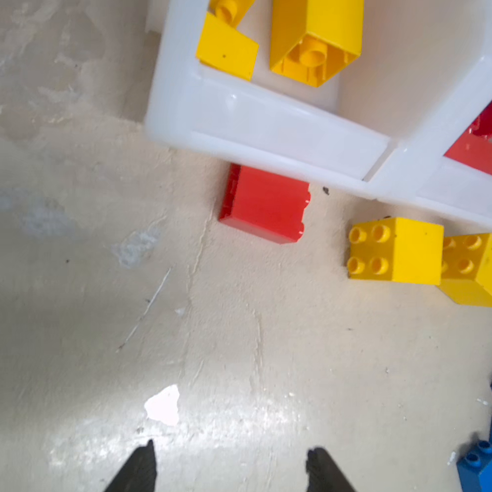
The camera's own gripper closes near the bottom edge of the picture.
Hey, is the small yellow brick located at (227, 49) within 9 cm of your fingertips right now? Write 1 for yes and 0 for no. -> 0
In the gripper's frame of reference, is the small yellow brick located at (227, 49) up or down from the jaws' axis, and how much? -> 10.6 cm up
